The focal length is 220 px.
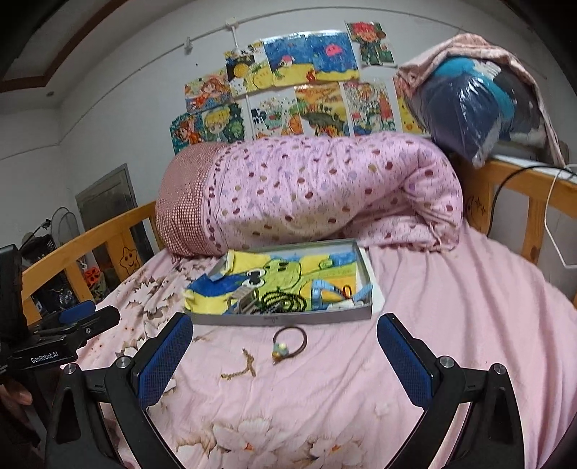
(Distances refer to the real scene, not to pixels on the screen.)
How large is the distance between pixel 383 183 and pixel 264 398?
1.506ft

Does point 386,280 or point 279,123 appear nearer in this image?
point 386,280

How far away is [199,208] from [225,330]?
0.373m

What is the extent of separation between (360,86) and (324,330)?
125.9cm

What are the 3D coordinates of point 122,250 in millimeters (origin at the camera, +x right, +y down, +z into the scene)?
(-538, -2, 592)

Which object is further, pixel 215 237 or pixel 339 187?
pixel 215 237

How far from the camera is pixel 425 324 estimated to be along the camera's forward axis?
0.263 m

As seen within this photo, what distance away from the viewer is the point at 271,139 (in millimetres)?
663

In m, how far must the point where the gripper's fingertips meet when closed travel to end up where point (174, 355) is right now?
0.069

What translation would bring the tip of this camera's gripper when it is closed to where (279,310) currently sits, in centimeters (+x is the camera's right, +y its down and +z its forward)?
(-1.1, 7.1, 26.5)

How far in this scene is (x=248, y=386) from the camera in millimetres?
256

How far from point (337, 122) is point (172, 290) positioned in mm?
1126

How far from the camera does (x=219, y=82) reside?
3.242 ft

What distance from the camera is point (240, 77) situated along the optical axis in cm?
96.5

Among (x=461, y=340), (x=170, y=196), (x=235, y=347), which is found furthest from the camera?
(x=170, y=196)

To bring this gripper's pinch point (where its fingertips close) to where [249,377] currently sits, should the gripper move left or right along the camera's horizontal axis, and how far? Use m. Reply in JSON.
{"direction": "left", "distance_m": 0.051}

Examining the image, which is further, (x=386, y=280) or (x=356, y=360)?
(x=386, y=280)

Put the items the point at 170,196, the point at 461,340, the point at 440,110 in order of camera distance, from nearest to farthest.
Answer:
the point at 461,340 → the point at 440,110 → the point at 170,196

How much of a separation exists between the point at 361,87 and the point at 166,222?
118.9cm

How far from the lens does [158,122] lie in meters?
1.116

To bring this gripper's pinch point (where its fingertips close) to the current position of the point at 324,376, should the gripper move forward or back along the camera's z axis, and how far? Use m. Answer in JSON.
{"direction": "forward", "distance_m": 0.121}

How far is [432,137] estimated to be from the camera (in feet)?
1.514

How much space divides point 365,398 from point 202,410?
202mm

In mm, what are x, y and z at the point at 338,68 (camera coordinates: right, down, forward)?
(300, -1022, 894)

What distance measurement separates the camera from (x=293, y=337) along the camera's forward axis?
0.325 m

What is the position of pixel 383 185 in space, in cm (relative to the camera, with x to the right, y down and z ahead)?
(21.9, -14.6, 43.9)

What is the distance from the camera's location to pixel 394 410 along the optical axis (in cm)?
17.3
